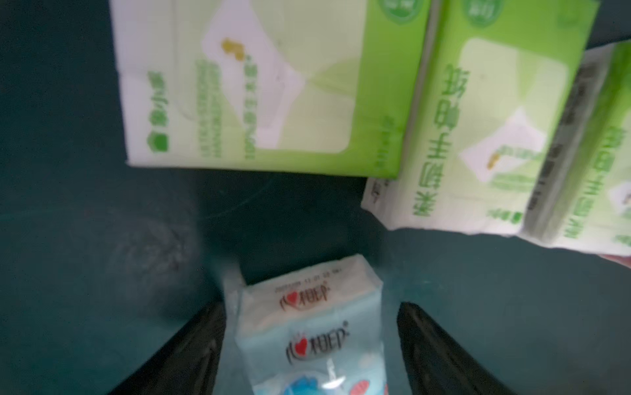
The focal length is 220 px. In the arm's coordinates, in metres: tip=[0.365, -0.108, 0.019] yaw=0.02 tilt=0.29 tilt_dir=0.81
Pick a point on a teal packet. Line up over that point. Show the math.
Teal packet: at (307, 342)
Spot straight below the gripper: (312, 317)
Gap right in the picture ≈ -0.006 m
Gap up in the picture ≈ 0.010 m, ignoring height (the point only appears below the landing spot because of the viewpoint)
Picture right, in the arm's axes = (cos(yaw), sin(yaw)) = (cos(0.02), sin(0.02)) = (1.000, 0.020)
Picture up, in the arm's axes = (-sin(yaw), cos(yaw)) = (-0.020, 1.000)
Move = gap right × picture right + gap up × picture up = -0.006 × (1.000, 0.020) + 0.010 × (-0.020, 1.000) = (-0.006, 0.010) m
Goal = tip + move = (0.365, -0.108) + (-0.006, 0.010) = (0.359, -0.098) m
Length of the move = √((-0.006)² + 0.010²) = 0.012 m
Lined up to begin with (within 0.02 m)? 0.012 < 0.02, so yes
